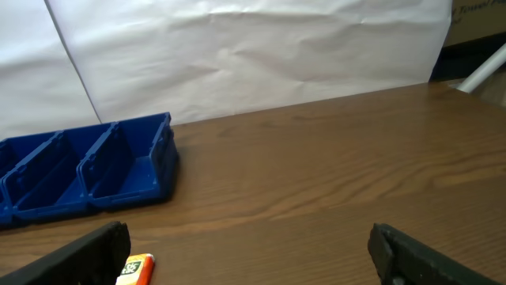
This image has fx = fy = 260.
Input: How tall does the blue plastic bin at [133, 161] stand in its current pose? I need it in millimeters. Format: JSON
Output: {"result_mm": 82}
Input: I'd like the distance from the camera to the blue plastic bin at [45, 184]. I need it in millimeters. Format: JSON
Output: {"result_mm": 396}
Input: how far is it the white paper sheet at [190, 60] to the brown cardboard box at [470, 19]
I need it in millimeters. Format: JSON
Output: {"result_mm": 763}
